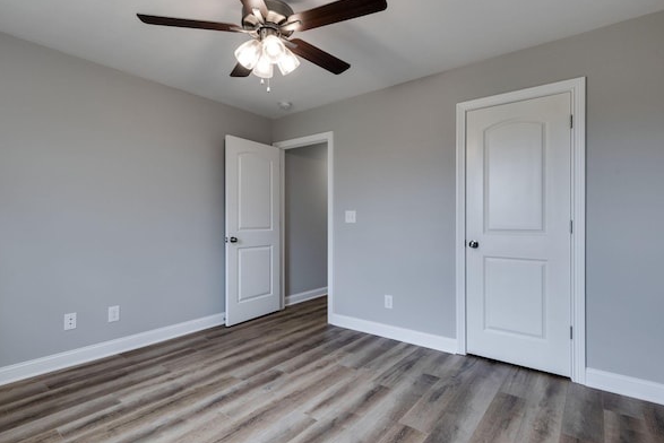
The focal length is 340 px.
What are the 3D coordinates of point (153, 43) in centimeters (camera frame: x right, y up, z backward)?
(-127, 127, -237)

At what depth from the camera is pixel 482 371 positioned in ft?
8.30

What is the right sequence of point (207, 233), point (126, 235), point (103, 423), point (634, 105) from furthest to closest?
point (207, 233)
point (126, 235)
point (634, 105)
point (103, 423)

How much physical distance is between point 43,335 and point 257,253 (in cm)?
192

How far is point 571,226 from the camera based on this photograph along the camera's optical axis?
2377 millimetres

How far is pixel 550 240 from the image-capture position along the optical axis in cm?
246

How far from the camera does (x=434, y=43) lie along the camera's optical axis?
8.00 feet

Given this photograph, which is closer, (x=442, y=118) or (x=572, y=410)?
(x=572, y=410)

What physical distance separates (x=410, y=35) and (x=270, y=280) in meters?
2.82

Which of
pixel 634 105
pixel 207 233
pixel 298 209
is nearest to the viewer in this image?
pixel 634 105

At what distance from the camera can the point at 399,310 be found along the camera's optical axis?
3.15 metres

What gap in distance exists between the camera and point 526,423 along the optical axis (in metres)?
1.90

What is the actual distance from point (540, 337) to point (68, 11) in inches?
148

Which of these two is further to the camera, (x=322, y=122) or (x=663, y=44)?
(x=322, y=122)

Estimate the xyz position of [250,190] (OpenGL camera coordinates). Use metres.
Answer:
(-0.89, 0.34, -3.70)

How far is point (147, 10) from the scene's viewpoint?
6.58ft

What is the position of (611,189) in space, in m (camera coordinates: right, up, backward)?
(1.78, 0.21, -2.24)

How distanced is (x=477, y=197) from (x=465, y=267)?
1.87 feet

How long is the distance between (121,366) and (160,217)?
1.25m

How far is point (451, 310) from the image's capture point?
2863mm

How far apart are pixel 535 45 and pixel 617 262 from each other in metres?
1.58

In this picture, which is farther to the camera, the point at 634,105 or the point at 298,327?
the point at 298,327

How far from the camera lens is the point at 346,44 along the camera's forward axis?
2429 mm
